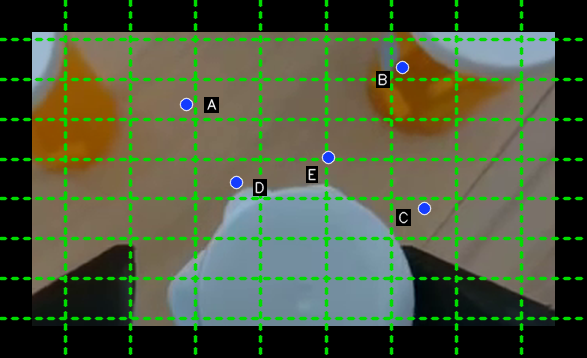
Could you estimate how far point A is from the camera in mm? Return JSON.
{"result_mm": 182}
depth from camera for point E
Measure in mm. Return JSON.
{"result_mm": 181}
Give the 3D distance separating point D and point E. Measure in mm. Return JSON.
{"result_mm": 33}
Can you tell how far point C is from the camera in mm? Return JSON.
{"result_mm": 179}
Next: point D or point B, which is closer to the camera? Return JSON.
{"result": "point B"}
